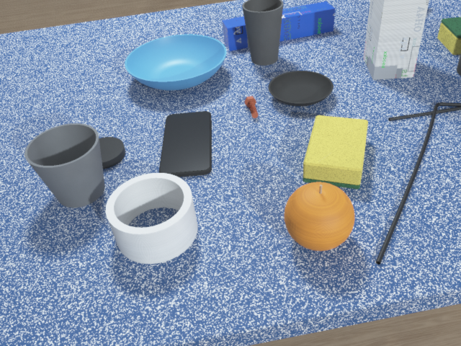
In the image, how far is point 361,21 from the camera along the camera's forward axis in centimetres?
89.7

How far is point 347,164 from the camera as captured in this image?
52.1cm

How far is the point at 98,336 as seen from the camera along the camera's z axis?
0.41 m

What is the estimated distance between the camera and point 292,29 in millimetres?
848

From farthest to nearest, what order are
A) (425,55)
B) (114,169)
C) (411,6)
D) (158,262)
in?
1. (425,55)
2. (411,6)
3. (114,169)
4. (158,262)

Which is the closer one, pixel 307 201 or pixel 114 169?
pixel 307 201

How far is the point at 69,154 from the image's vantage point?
57.3 cm

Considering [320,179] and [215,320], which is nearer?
[215,320]

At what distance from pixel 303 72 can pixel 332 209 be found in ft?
1.17

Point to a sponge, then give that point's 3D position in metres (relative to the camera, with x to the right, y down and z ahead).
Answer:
(336,151), at (0.129, -0.026, 0.541)

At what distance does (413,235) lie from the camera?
474mm

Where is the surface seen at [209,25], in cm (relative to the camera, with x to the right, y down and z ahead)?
(-4.4, -31.4, 94.4)

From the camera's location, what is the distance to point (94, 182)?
0.54 meters

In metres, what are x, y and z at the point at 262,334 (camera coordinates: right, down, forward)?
(0.030, 0.151, 0.416)

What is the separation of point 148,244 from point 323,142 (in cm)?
25.2

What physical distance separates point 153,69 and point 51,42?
30.3cm

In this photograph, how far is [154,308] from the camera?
0.43m

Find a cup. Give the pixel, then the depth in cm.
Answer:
(263, 29), 73.9 cm

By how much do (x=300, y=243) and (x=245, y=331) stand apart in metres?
0.10
